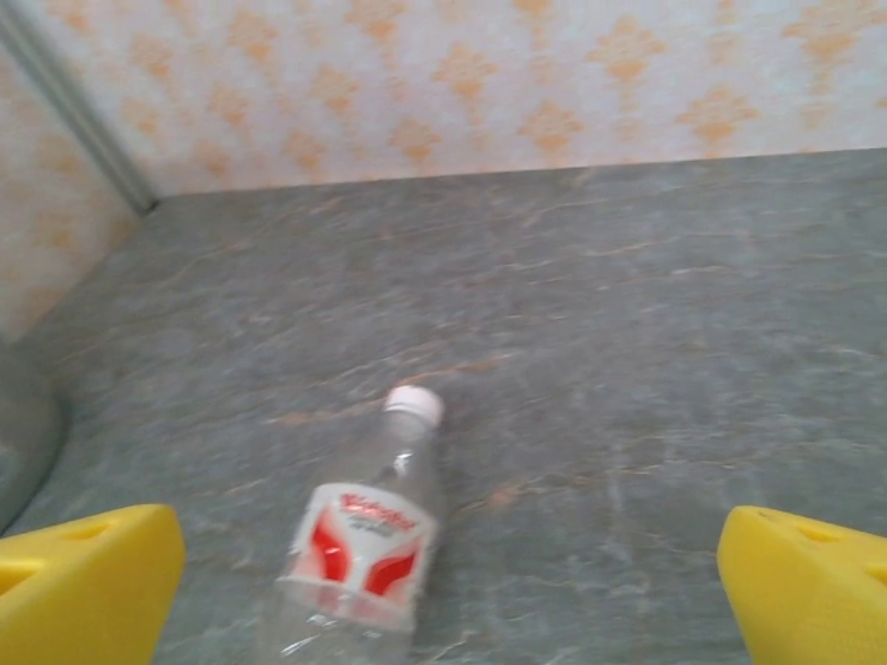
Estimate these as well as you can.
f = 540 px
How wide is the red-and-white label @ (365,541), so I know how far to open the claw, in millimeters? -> I'd put it at 63 millimeters.
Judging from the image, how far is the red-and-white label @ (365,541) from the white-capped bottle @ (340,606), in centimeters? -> Best guess: 2.8 centimeters.
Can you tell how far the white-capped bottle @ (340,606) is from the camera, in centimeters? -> The white-capped bottle @ (340,606) sits about 22.6 centimeters away.
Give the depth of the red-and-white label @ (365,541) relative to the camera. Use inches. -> 9.5 inches.
